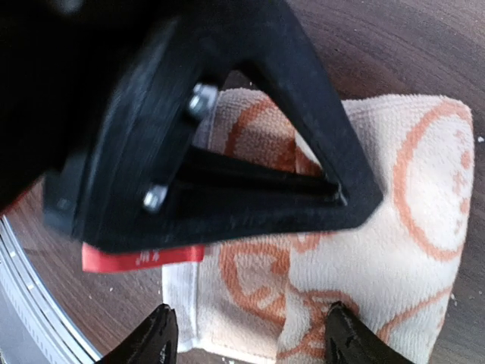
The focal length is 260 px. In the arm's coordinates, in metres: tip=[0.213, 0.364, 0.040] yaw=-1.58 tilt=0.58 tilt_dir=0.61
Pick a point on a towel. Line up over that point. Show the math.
Towel: at (253, 303)
Spot straight below the gripper: (258, 307)
Error right in the image ~ -0.003 m
Error up in the image ~ 0.002 m
Image right, in the arm's axes = (cos(yaw), sin(yaw)) = (cos(-1.58), sin(-1.58)) = (-0.009, -1.000)
Image up, in the arm's axes = (-sin(yaw), cos(yaw)) = (1.000, -0.009)
Move = error right * image right + error up * image up = -0.003 * (-0.009, -1.000) + 0.002 * (1.000, -0.009) = (0.002, 0.003) m
Goal = tip + move = (0.213, 0.364) + (0.002, 0.003) = (0.215, 0.367) m
Distance to move = sqrt(0.002**2 + 0.003**2) = 0.004 m
Lined up before moving (within 0.02 m)? 0.004 < 0.02, so yes
